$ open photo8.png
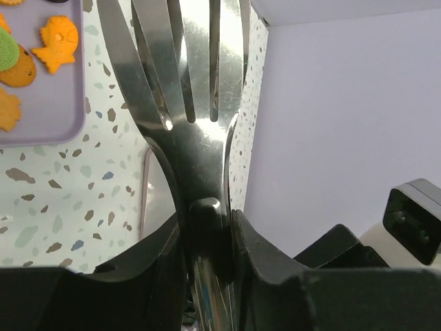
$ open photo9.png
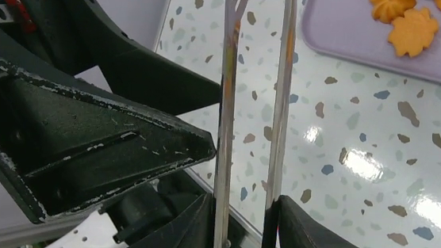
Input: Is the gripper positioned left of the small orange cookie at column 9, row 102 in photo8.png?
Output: no
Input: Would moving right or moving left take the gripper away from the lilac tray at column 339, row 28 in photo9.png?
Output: left
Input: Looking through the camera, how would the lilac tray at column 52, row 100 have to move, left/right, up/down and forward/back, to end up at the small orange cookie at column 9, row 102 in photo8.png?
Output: 1 cm to the left; 1 cm down; 5 cm back
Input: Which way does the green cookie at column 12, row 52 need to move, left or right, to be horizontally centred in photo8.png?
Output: right
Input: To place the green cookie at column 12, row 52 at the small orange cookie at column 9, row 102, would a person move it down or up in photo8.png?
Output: down
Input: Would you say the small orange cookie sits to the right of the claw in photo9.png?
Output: yes
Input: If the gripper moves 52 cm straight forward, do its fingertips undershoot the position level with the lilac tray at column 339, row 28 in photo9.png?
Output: no
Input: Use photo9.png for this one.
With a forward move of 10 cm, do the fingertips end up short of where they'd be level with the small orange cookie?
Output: yes
